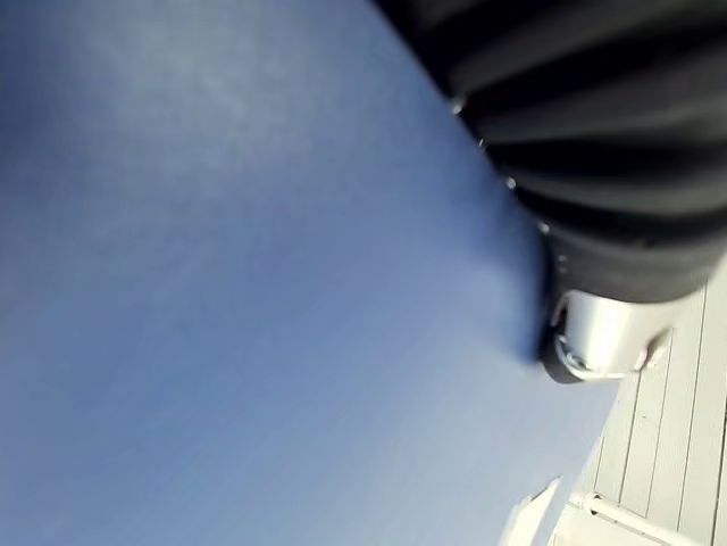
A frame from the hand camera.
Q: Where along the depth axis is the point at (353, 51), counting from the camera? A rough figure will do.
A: Approximately 52 mm
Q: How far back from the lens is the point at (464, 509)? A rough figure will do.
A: Approximately 113 mm
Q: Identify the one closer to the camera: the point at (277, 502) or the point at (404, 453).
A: The point at (277, 502)
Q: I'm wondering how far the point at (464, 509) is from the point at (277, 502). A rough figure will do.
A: Approximately 77 mm
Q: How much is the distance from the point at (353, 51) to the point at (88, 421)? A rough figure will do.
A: Approximately 62 mm
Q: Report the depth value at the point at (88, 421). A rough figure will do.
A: Approximately 43 mm
